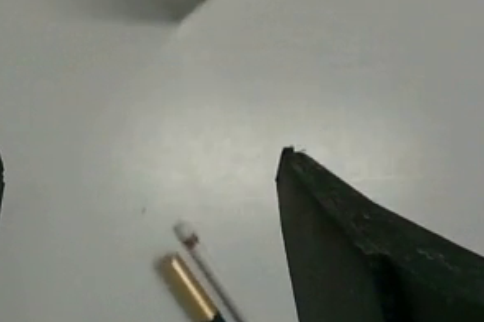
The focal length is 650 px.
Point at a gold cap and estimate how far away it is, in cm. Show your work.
Position in the image: (191, 296)
Endpoints: (163, 257), (210, 320)
Apparent size = √((210 - 163)² + (320 - 257)²) = 79 px
Real size ≈ 4.4 cm
Depth = focal length × real size / apparent size = 650 × 4.4 / 79 = 36.2 cm
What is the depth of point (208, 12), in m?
0.40
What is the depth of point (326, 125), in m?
0.40
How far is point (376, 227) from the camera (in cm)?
9.5
